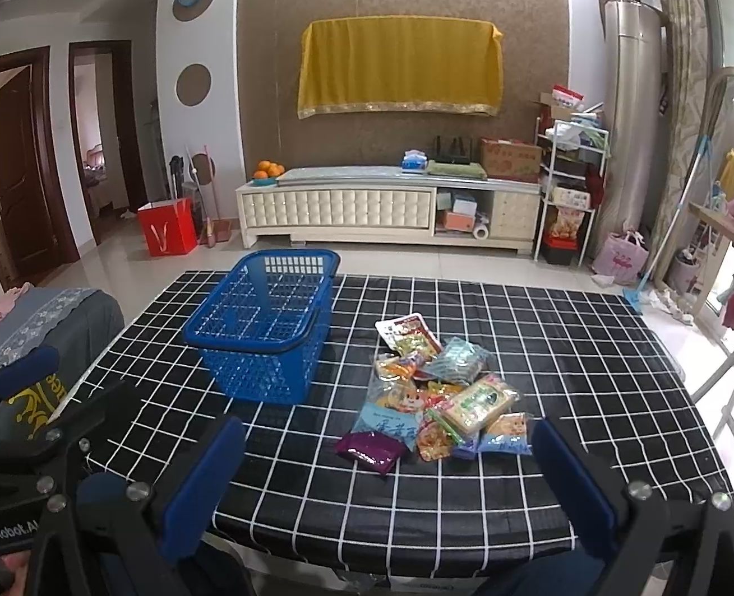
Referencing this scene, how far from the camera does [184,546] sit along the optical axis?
0.203 ft

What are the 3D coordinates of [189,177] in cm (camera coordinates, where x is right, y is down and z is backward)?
(-128.2, -87.7, -212.8)

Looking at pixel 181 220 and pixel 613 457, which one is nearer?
pixel 613 457

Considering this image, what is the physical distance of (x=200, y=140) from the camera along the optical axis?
204.6 centimetres

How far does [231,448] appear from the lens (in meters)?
0.098

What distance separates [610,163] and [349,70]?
1576 millimetres

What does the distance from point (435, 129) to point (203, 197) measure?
5.402ft

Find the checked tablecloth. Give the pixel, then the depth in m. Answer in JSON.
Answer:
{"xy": [555, 363], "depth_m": 0.511}

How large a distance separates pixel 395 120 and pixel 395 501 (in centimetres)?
202.5

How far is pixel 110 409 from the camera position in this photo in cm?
10.2

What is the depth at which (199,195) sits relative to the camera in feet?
7.075

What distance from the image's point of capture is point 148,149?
2.921m

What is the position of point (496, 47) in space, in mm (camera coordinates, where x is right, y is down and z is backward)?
(693, -1434, -1455)

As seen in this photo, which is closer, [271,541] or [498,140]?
[271,541]

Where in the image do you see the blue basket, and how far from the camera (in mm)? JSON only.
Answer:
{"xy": [269, 324], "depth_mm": 641}

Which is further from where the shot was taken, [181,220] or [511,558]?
[181,220]

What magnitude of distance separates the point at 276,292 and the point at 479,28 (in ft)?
6.140

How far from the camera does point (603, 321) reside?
0.605m

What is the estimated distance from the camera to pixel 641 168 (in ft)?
4.512
